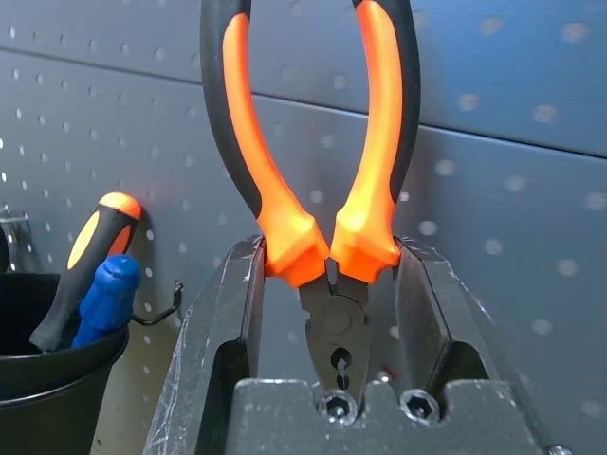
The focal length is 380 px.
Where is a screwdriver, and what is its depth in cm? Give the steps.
Location: (106, 236)
Opposite edges: (39, 348), (130, 196)
Span in pixels = √((130 - 39)² + (348 - 196)²) = 177 px
Physical span ≈ 8.6 cm
Depth = focal length · physical span / span in pixels = 380 · 8.6 / 177 = 18.5 cm
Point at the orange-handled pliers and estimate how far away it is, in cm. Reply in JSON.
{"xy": [363, 246], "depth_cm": 12.7}
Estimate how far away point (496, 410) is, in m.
0.068
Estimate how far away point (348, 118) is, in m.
0.156
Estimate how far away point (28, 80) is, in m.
0.243
